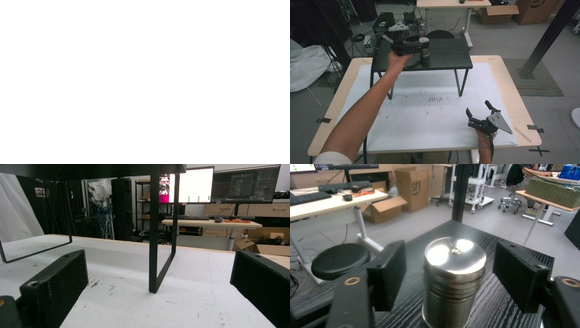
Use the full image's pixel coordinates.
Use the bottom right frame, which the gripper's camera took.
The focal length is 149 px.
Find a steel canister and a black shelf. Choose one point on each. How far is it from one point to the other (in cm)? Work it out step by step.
Steel canister: pixel (453, 282), depth ≈ 8.2 cm
Black shelf: pixel (489, 244), depth ≈ 25.3 cm
Difference across the image ≈ 8.5 cm
Depth difference = 25.3 - 8.2 = 17.1 cm
Distance = √(difference across the image² + depth difference²) = √(8.5² + 17.1²) = 19.1 cm
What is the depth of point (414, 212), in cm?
254.2
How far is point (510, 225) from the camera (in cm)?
236.9
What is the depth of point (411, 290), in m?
0.166
